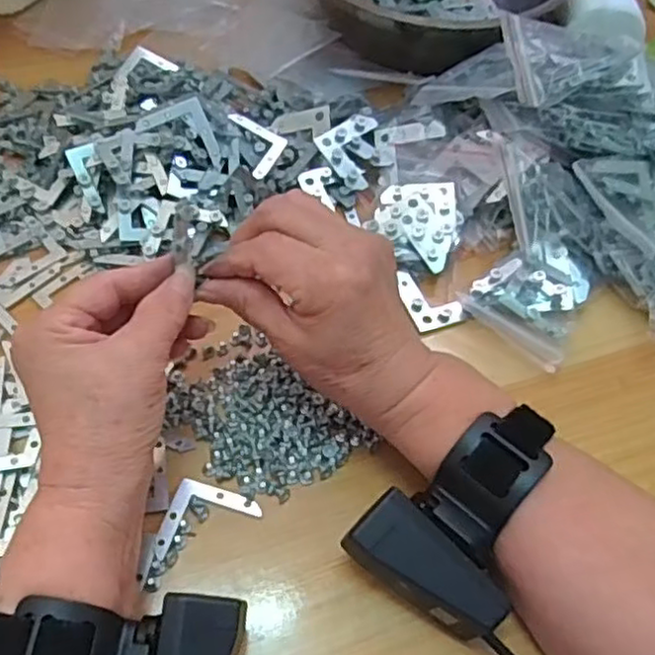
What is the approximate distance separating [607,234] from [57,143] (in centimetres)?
34.8

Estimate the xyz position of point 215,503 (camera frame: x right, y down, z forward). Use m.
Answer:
(-0.055, 0.086, 0.331)

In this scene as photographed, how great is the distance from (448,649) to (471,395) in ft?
0.372

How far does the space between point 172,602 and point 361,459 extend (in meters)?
0.126

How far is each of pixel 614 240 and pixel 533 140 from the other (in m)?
0.081

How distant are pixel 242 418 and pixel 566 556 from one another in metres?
0.167

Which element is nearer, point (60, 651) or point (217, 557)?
point (60, 651)

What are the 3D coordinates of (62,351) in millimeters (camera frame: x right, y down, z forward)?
(-107, 10, 272)

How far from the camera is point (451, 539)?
29.3 cm

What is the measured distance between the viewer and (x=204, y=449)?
34.6 centimetres

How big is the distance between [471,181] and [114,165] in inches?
8.88

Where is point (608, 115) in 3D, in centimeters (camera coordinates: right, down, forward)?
(17.4, -13.1, 44.0)

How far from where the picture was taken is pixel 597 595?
0.275 m

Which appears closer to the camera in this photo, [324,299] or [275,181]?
[324,299]

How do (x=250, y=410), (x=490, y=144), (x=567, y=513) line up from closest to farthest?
(x=567, y=513) → (x=250, y=410) → (x=490, y=144)

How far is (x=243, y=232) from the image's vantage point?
31.7 centimetres

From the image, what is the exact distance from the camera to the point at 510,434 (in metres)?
0.297

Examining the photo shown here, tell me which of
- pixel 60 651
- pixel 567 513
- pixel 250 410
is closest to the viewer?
pixel 60 651

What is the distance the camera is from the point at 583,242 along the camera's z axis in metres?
0.426

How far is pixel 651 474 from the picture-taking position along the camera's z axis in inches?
14.65

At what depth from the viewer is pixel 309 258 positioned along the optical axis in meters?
0.292

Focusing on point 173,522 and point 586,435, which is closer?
point 173,522

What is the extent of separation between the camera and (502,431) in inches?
11.73
